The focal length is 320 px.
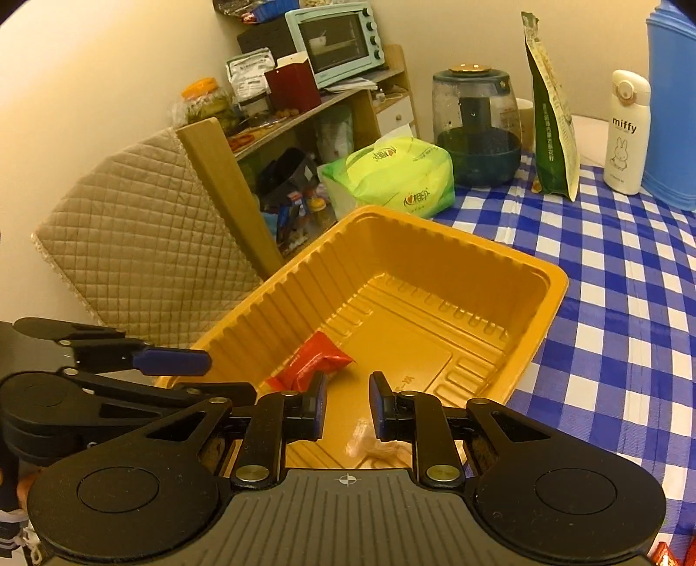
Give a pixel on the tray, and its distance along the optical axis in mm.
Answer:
(553, 305), 187 mm

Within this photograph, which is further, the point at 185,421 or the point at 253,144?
the point at 253,144

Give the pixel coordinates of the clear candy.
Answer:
(379, 449)

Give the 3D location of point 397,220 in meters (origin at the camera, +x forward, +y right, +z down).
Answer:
(0.294, 0.047, -0.075)

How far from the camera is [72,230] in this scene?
1.673 ft

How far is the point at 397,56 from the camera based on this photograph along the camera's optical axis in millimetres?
1008

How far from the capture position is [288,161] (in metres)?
1.055

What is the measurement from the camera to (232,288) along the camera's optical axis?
87.4 centimetres

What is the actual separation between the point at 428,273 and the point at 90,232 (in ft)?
2.305

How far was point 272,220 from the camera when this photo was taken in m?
0.862

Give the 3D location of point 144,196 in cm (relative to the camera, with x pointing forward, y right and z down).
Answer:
(62.4, -46.8, -24.5)

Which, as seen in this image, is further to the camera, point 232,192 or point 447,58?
point 447,58

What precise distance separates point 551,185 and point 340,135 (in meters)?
0.883

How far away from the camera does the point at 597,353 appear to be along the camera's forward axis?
213mm

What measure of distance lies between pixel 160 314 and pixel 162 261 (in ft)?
0.439

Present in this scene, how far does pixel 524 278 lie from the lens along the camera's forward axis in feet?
0.730

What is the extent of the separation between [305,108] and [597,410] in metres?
0.899

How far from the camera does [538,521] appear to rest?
0.039 metres

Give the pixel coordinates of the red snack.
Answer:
(311, 364)

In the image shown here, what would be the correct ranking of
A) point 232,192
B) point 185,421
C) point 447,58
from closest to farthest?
point 185,421, point 232,192, point 447,58
